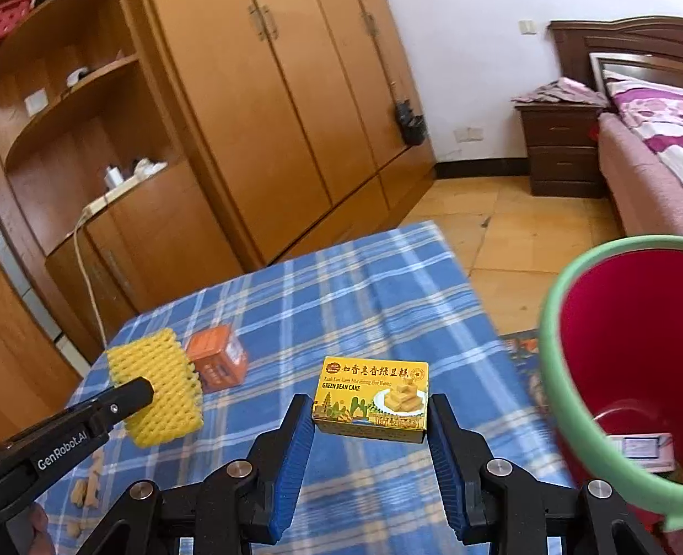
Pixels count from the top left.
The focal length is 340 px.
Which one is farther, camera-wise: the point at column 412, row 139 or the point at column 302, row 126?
the point at column 412, row 139
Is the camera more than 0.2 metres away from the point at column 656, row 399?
yep
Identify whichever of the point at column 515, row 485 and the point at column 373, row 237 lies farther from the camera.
the point at column 373, row 237
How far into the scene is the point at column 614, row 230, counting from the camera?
1.148 metres
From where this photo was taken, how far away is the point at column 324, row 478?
0.194 metres
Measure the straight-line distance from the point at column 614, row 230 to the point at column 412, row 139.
1.134 metres
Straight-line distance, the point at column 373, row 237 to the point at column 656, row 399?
0.442 metres
